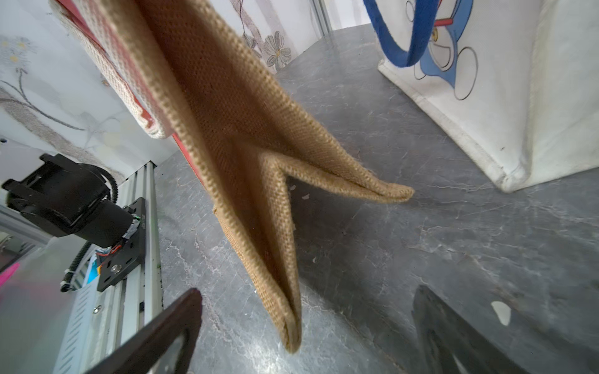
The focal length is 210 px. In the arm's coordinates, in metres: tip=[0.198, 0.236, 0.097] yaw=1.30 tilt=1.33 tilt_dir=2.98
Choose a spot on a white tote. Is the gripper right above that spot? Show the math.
White tote: pixel (502, 78)
Going straight down, the gripper lands at: (357, 351)
Offset right in the image ≈ 0.159 m
Offset up in the image ≈ 0.134 m
Image right, in the arm's axes = (cos(yaw), sin(yaw)) = (cos(1.30), sin(1.30)) = (0.267, 0.964)
Image up, in the arm's axes = (-sin(yaw), cos(yaw)) = (-0.964, 0.267)
Move = offset right * image right + offset up * image up = 0.159 * (0.267, 0.964) + 0.134 * (-0.964, 0.267) = (-0.087, 0.189) m
Goal = tip + move = (0.198, 0.236) + (-0.087, 0.189) = (0.111, 0.425) m
Distance to move = sqrt((-0.087)^2 + 0.189^2) = 0.208 m
Lined up (within 0.02 m)? 0.208 >= 0.02, so no
